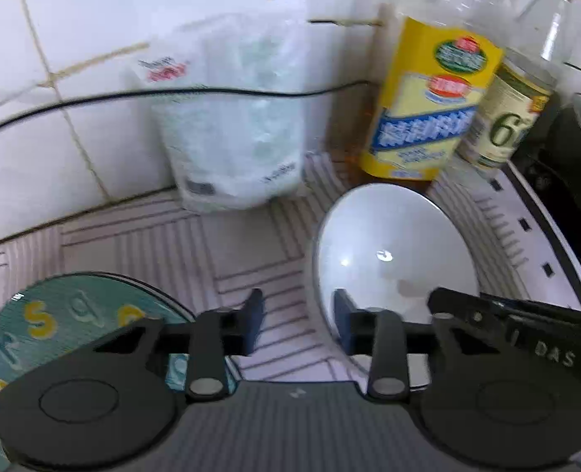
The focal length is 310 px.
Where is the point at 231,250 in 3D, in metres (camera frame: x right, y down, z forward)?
(-0.045, 0.011, 0.234)

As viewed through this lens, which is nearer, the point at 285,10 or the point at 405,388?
the point at 405,388

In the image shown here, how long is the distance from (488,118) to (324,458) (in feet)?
0.930

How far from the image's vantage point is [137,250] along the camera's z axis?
0.746 ft

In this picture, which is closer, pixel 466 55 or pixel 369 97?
pixel 466 55

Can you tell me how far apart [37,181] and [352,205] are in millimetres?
253

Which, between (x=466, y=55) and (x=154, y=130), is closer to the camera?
(x=466, y=55)

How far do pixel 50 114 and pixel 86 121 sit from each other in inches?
1.18

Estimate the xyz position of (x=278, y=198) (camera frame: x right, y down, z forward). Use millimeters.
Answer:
(-10, -32, 260)

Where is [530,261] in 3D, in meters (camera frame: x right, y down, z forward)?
(0.246, 0.029, 0.250)

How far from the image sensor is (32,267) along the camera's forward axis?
8.10 inches

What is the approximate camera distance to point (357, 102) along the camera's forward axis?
24.6cm

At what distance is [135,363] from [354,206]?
0.508 feet

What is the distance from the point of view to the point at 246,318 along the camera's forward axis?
103 mm

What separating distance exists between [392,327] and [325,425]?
4.5 cm

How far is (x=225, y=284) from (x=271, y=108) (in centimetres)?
12.5

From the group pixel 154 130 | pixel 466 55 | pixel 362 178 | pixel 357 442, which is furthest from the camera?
pixel 362 178

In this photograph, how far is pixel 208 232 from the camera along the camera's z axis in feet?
0.789

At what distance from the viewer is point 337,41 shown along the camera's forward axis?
19.9cm

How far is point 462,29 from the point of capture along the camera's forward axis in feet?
0.421

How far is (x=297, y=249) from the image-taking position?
23.9 centimetres

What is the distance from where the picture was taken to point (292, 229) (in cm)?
24.7

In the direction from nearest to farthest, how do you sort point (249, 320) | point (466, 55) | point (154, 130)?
point (249, 320) < point (466, 55) < point (154, 130)
